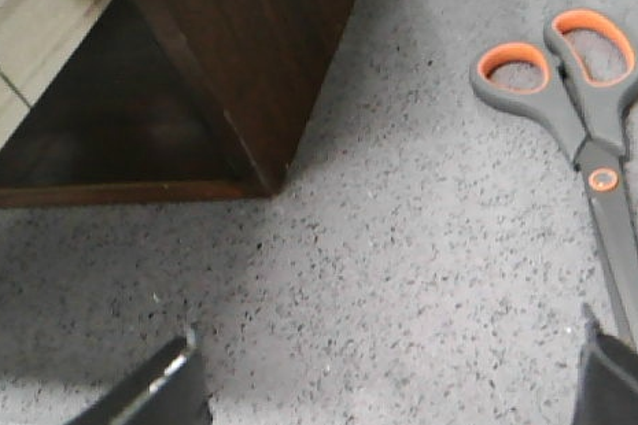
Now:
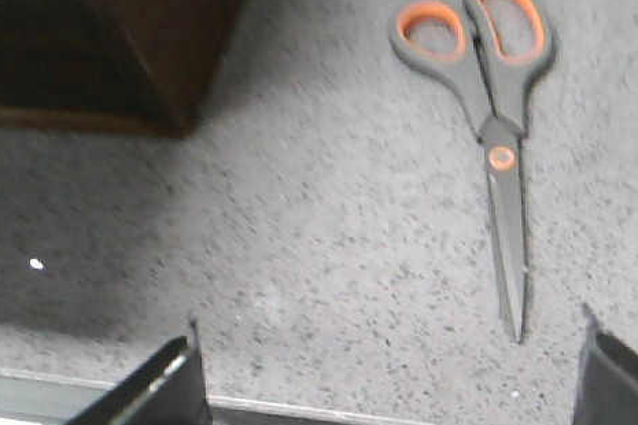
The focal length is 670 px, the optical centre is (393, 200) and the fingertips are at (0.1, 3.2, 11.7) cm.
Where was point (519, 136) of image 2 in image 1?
[621, 158]
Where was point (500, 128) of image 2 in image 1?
[597, 150]
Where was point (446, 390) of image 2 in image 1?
out of view
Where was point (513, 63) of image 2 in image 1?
[604, 86]
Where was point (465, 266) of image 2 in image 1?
[574, 297]
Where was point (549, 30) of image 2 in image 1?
out of view
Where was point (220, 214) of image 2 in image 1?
[308, 265]
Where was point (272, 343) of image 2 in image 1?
[364, 391]
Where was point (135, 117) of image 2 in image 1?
[225, 180]
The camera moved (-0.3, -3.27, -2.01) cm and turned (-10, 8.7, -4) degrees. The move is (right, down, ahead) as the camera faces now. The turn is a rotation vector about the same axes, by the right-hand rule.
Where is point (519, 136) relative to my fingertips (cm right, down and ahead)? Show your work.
In image 1: (621, 158)
Lens distortion: small
Corrected for the turn = (621, 158) rotated by (10, -8.7, 4) degrees = (523, 55)
Disparity in y = 55 - 136 = -81 px
Pixels from centre = 55 - 200 = -145 px
Depth = (focal length * move down - pixels from centre * move ahead) / disparity = (670 * (-3.27) - (-145) * (-2.01)) / (-81) = (-2190.9 - 291.45) / (-81) = -2482.35 / (-81) = 30.6 cm
Right of the camera = (x - centre x) * depth / focal length = (519 - 393) * 30.6 / 670 = 5.8 cm
Down from the camera = (y - centre y) * depth / focal length = (136 - 200) * 30.6 / 670 = -2.9 cm
From the fingertips = (right, down, depth) - fingertips = (5.8, -2.9, 30.6) - (0.1, 3.2, 11.7) = (5.7, -6.1, 18.9) cm
Between the fingers? no
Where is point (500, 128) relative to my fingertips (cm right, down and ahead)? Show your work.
In image 1: (597, 150)
Lens distortion: small
Corrected for the turn = (597, 150) rotated by (10, -8.7, 4) degrees = (501, 44)
Disparity in y = 44 - 128 = -84 px
Pixels from centre = 44 - 200 = -156 px
Depth = (focal length * move down - pixels from centre * move ahead) / disparity = (670 * (-3.27) - (-156) * (-2.01)) / (-84) = (-2190.9 - 313.56) / (-84) = -2504.46 / (-84) = 29.8 cm
Right of the camera = (x - centre x) * depth / focal length = (500 - 393) * 29.8 / 670 = 4.8 cm
Down from the camera = (y - centre y) * depth / focal length = (128 - 200) * 29.8 / 670 = -3.2 cm
From the fingertips = (right, down, depth) - fingertips = (4.8, -3.2, 29.8) - (0.1, 3.2, 11.7) = (4.7, -6.4, 18.1) cm
Between the fingers? no
